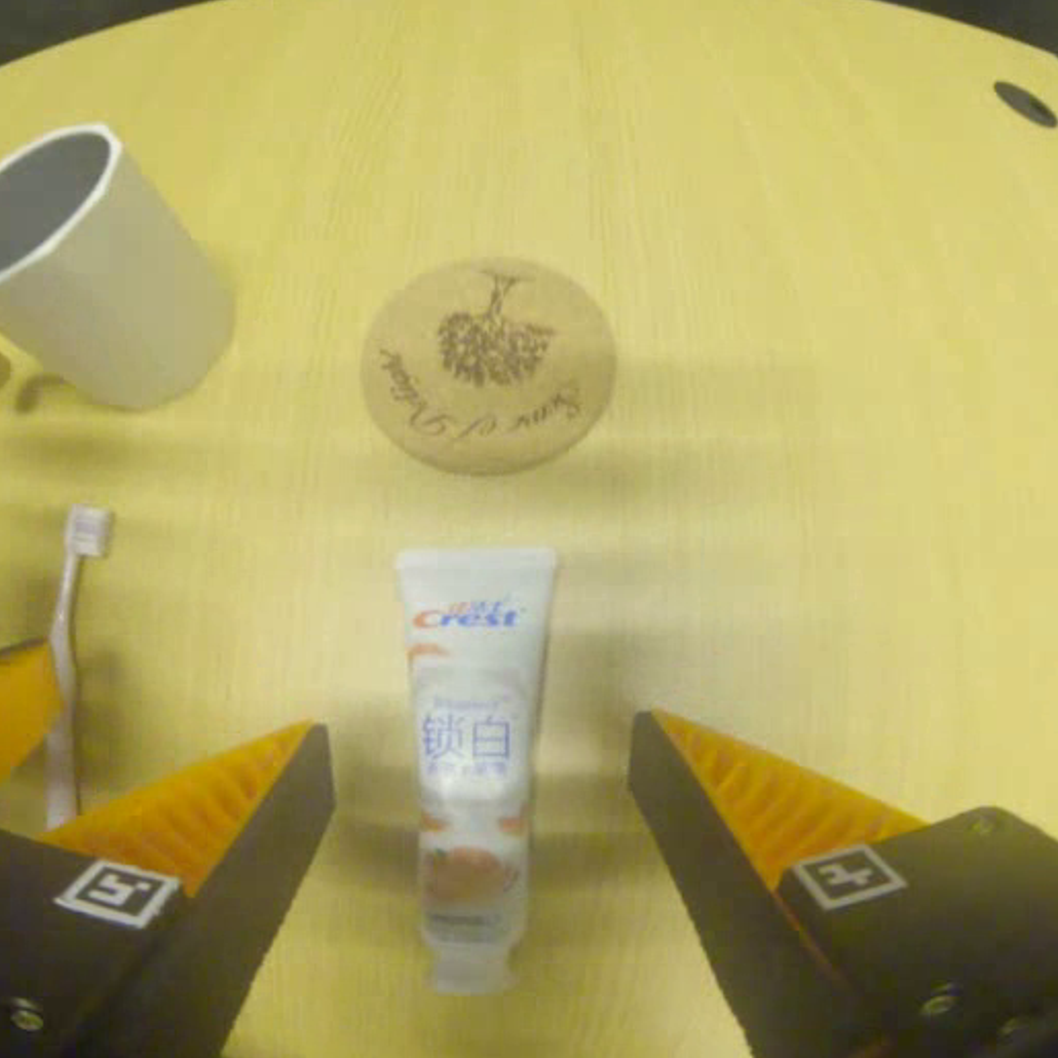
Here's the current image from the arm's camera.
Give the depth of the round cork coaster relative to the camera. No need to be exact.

I'd say 23 centimeters.

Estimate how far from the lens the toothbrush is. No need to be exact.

22 centimeters, roughly.

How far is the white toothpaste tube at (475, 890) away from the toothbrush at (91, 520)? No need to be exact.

It comes to 19 centimeters.

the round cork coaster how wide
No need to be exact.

9 centimeters, roughly.

